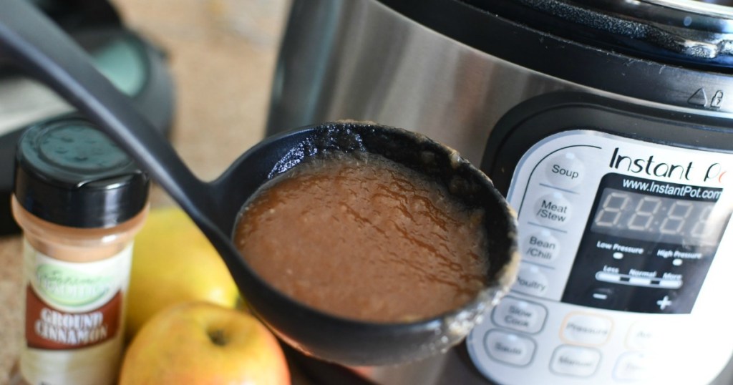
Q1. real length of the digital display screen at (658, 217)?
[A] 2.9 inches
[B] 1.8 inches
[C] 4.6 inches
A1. B

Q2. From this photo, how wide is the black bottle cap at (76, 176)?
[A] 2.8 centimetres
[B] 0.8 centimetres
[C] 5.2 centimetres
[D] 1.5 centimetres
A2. C

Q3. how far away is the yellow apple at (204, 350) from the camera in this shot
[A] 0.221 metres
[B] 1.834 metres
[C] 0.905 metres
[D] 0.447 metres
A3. D

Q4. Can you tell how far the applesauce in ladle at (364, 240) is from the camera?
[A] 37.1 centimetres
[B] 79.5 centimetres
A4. A

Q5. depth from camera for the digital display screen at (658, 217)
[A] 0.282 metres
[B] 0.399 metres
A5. B

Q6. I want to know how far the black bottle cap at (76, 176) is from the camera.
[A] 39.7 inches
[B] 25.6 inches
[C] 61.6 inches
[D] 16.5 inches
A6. D

